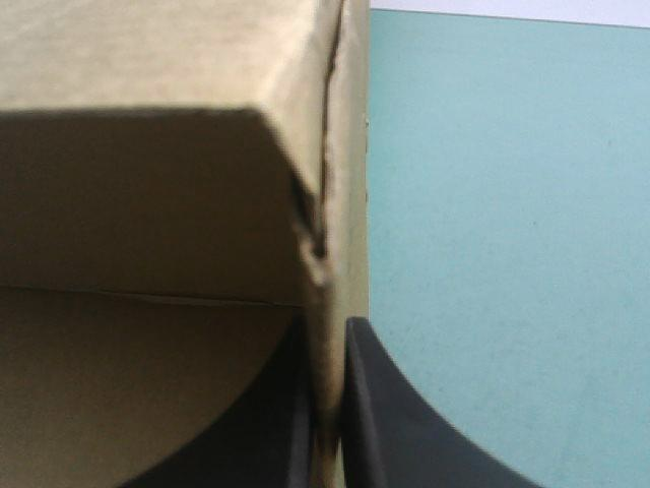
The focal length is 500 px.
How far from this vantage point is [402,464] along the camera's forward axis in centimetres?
6.5

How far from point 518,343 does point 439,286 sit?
47 mm

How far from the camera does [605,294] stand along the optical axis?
0.263 m

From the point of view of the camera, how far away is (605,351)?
245 millimetres

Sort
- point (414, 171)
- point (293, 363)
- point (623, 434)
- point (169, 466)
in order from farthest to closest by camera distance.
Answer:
point (414, 171) → point (623, 434) → point (293, 363) → point (169, 466)

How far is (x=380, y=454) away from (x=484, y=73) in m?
0.366

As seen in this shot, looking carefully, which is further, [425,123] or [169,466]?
[425,123]

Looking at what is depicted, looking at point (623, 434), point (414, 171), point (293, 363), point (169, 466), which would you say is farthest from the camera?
point (414, 171)

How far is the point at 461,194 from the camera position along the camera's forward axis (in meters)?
0.311

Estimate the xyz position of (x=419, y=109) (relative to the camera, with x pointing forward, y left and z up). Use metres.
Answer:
(0.362, -0.069, 0.080)

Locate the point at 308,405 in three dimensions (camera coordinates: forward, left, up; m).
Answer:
(0.082, 0.003, -0.030)

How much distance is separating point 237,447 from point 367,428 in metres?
0.019

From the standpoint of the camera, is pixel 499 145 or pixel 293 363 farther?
pixel 499 145

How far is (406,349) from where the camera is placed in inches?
9.89

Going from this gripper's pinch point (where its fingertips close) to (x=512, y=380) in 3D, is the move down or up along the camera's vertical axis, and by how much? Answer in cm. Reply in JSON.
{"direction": "down", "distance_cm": 4.4}

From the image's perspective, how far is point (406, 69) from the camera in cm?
39.2

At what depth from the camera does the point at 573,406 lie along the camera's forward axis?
0.755ft

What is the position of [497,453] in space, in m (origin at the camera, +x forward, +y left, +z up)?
(0.220, -0.075, -0.102)

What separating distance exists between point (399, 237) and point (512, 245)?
0.063 m

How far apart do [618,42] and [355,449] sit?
430 millimetres

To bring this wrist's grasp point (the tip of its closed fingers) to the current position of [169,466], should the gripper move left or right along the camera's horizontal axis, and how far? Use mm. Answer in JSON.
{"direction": "left", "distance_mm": 21}

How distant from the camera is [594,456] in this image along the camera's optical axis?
0.712 feet

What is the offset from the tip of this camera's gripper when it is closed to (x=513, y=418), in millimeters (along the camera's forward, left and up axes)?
(106, -84, -57)

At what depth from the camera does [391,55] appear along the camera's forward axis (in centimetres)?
40.4

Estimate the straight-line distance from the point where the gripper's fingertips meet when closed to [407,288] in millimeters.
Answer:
157

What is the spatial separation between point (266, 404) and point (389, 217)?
9.03 inches

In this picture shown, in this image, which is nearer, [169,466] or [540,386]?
[169,466]
